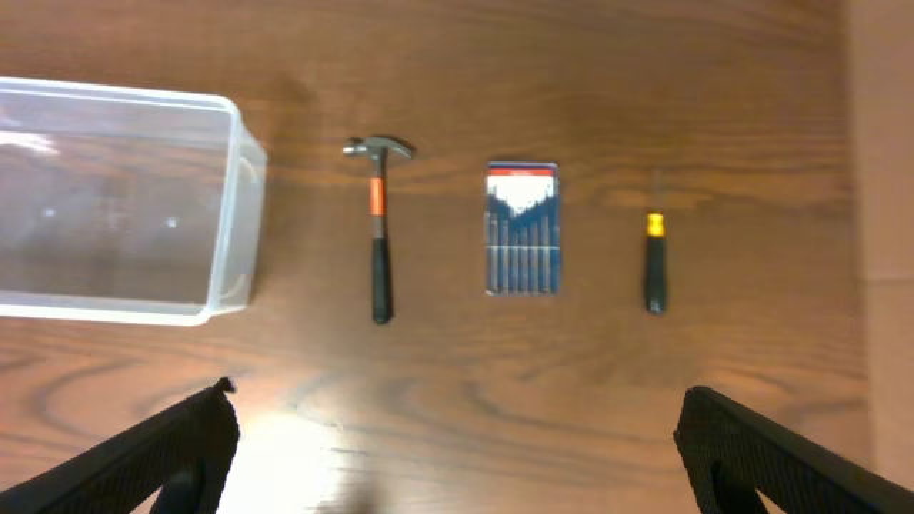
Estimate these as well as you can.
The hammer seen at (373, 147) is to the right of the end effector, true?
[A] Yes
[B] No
B
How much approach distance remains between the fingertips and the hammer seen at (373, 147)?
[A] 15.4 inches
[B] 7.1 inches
A
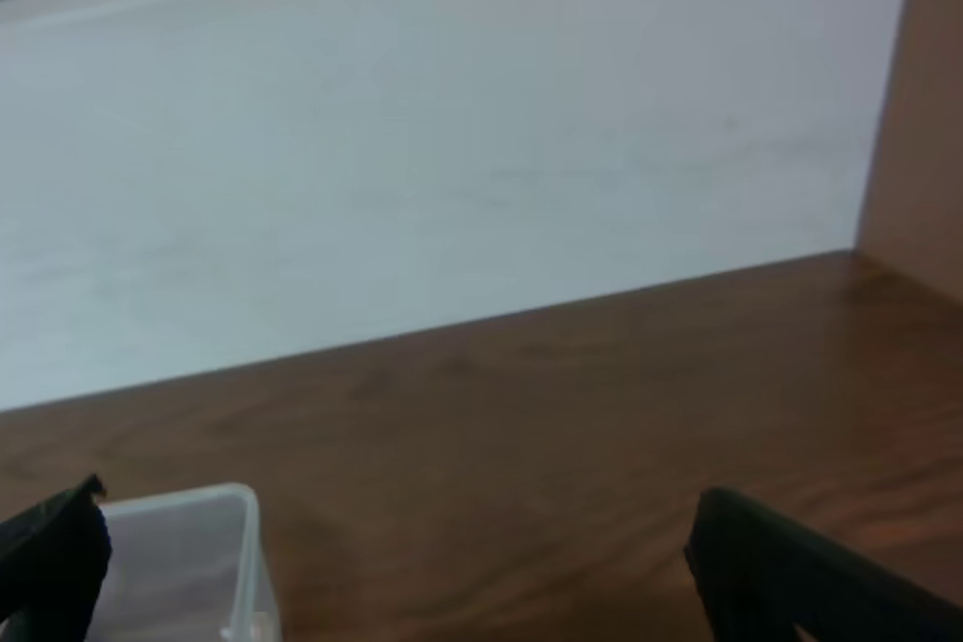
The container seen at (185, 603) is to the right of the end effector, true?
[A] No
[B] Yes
A
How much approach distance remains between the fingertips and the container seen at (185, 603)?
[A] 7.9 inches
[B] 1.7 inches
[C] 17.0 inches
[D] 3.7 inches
A
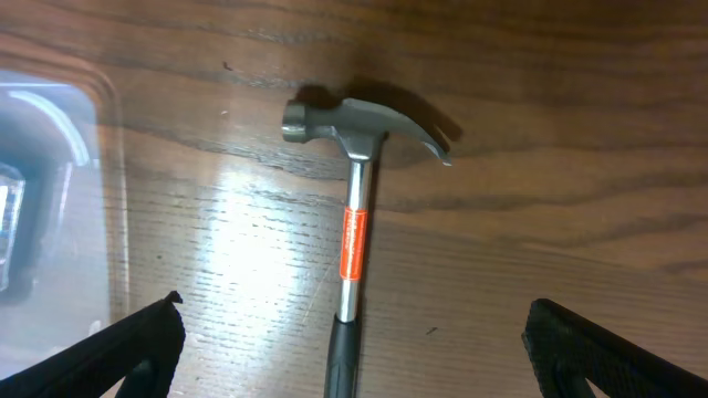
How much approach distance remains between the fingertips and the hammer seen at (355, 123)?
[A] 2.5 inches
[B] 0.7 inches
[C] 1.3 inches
A
